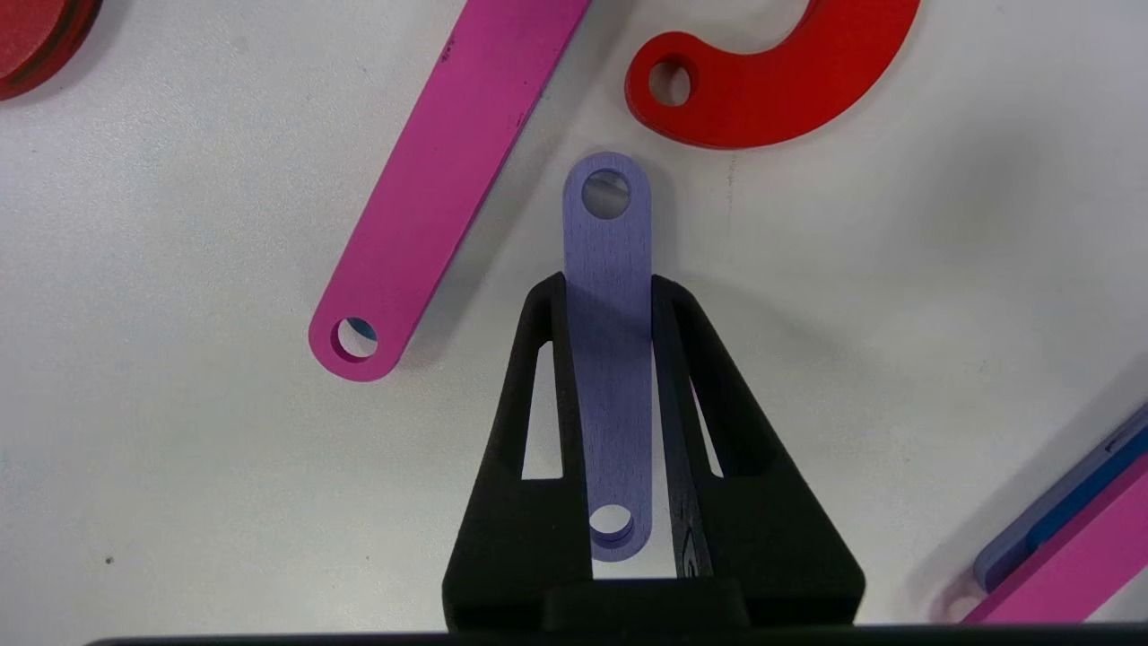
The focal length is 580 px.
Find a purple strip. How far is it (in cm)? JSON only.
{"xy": [608, 260], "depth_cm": 11.5}
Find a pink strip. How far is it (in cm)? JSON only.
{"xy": [448, 170], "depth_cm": 11.5}
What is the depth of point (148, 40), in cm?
11.7
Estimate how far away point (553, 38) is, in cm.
11.0
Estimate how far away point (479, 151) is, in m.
0.115
